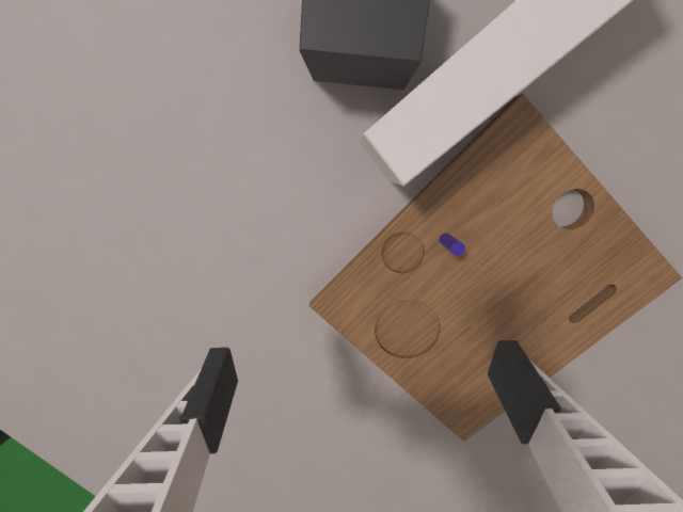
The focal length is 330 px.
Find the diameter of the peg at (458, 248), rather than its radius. 0.008 meters
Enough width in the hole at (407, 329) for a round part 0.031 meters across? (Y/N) Y
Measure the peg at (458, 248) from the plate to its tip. 0.026 meters
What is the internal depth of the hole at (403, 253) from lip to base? 0.004 meters
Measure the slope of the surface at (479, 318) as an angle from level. 0°
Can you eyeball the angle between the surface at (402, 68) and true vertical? 0°
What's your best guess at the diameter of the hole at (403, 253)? 0.028 meters
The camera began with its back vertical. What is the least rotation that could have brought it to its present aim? 75°
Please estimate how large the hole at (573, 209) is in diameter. 0.025 meters
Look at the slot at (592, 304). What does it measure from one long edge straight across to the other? 0.009 meters
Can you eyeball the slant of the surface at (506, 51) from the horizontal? 0°
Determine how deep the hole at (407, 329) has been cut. 0.004 meters
